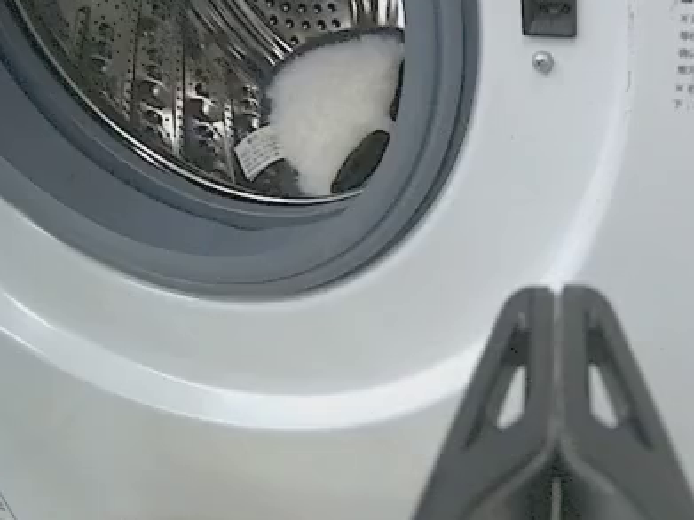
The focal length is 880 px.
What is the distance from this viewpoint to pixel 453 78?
372 millimetres

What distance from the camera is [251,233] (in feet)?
1.760

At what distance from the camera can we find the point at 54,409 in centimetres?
61.3

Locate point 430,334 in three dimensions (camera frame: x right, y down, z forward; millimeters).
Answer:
(44, 39, 457)

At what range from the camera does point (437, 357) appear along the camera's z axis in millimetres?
462

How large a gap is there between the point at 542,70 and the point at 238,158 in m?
0.291

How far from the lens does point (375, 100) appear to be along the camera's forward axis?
55.9 centimetres

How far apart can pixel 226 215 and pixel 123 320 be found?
87 millimetres

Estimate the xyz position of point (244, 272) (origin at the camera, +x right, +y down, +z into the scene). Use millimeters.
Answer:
(-54, 7, 498)

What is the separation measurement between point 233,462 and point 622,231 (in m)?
0.310

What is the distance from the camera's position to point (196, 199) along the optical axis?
1.899ft

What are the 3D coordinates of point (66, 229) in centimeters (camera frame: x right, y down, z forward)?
(-15.7, -1.8, 54.3)

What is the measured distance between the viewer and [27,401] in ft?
2.038

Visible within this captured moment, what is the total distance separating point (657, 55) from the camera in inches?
12.11

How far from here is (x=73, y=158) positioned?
56.9cm

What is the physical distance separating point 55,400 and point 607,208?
404 mm
